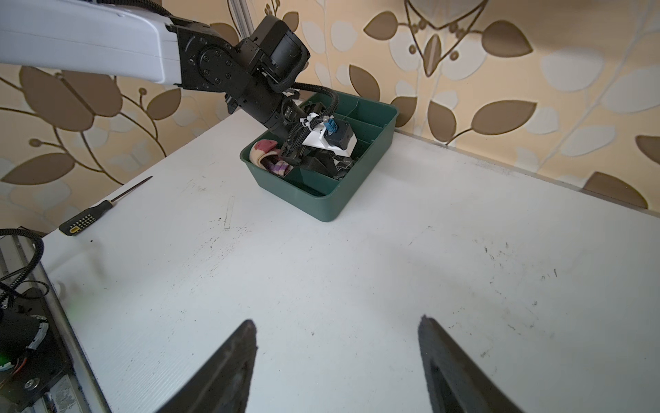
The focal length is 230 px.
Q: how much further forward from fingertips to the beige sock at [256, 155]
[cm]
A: 39.0 cm more.
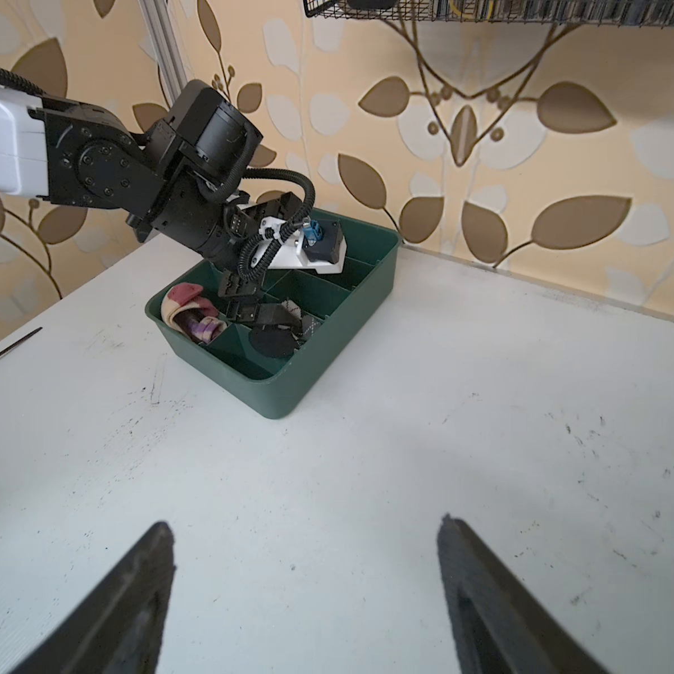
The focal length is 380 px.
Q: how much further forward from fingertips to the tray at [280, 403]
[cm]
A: 29.1 cm more.
